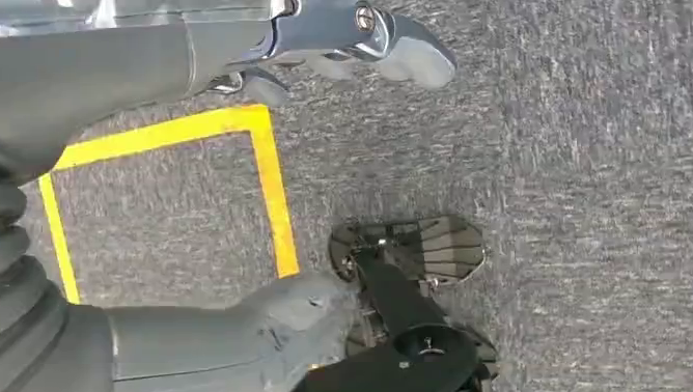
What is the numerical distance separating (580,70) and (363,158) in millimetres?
334

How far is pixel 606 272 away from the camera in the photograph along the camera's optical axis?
2.048ft

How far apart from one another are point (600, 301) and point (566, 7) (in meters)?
0.410

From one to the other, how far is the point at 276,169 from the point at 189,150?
18.9 cm

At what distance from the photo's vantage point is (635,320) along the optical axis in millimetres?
619

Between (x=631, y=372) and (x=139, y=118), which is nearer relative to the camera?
(x=631, y=372)

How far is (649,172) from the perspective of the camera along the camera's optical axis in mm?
589

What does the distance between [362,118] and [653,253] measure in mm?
451

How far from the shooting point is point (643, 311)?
61.5cm

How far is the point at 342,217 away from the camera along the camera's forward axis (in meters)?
0.748

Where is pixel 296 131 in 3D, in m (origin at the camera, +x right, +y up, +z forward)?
(-0.087, 0.111, 0.757)

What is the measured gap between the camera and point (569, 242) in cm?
63.5

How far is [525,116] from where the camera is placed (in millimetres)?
632

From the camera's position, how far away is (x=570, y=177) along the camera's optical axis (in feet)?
2.046

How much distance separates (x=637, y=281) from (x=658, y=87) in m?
0.261

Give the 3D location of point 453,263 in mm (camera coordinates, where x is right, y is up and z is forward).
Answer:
(159, -101, 667)

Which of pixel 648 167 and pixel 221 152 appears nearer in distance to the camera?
pixel 648 167

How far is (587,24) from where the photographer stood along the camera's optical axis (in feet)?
1.936

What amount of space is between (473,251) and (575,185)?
0.554ft

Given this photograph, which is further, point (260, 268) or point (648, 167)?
point (260, 268)

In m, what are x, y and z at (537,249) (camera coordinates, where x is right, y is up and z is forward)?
(0.278, -0.077, 0.650)
